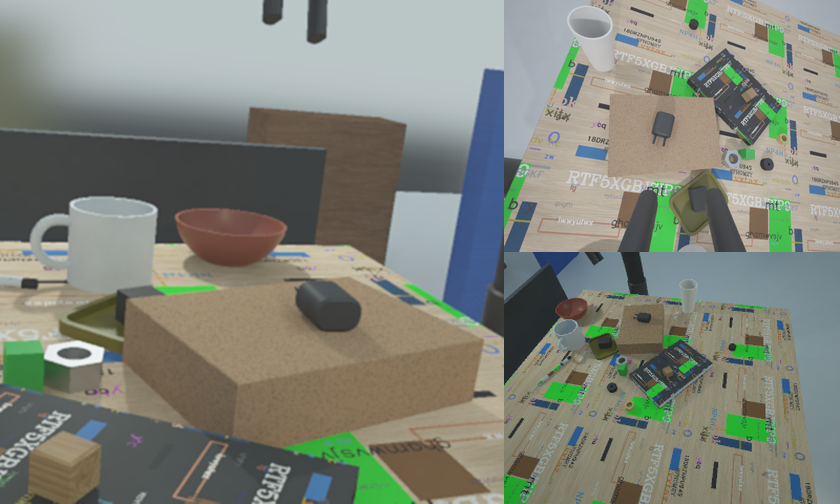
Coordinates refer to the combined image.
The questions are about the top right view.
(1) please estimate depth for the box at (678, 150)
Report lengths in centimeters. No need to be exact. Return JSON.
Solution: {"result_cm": 33}
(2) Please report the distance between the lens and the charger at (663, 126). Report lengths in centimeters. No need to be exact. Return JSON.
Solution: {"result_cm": 32}
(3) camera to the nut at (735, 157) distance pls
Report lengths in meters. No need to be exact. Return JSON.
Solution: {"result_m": 0.40}
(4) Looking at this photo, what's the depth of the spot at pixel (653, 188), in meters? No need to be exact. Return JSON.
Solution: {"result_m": 0.36}
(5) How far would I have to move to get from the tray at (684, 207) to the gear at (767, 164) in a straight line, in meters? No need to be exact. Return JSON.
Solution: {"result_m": 0.23}
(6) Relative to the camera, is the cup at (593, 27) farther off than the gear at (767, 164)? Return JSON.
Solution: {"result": false}
